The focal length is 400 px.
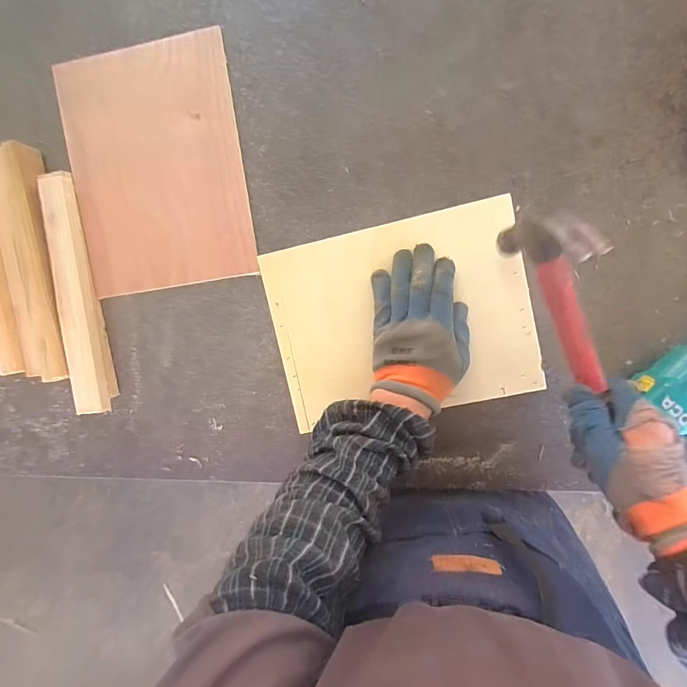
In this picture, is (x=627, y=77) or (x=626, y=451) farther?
(x=627, y=77)

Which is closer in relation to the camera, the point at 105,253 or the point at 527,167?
the point at 527,167

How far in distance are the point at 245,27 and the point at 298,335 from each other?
0.388m

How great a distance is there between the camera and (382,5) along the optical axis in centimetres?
47.3

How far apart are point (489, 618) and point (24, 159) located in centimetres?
70.7

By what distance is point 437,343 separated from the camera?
0.421 meters

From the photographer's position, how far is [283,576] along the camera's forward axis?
28.1 centimetres

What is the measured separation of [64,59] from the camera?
53.2 cm

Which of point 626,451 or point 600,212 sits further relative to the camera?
point 600,212

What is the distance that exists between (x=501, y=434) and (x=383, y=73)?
47.1 cm

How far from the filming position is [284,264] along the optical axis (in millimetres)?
477

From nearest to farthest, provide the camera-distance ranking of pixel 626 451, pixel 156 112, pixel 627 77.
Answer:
pixel 626 451, pixel 627 77, pixel 156 112

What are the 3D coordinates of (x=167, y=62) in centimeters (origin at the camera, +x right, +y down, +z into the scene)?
(-22.1, -35.3, 49.8)

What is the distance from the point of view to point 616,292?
1.550 ft

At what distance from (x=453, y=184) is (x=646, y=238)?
22.8 centimetres

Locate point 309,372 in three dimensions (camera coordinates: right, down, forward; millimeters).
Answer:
(-42, 36, 494)

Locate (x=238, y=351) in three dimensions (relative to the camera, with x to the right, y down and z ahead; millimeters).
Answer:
(-140, 11, 529)

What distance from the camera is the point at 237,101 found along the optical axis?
0.499 m

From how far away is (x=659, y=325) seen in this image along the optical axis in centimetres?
46.3

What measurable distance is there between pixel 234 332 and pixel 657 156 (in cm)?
54.3

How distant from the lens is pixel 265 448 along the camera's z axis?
0.549 meters

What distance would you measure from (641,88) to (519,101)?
13.0cm

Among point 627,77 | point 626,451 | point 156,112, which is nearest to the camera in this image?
point 626,451
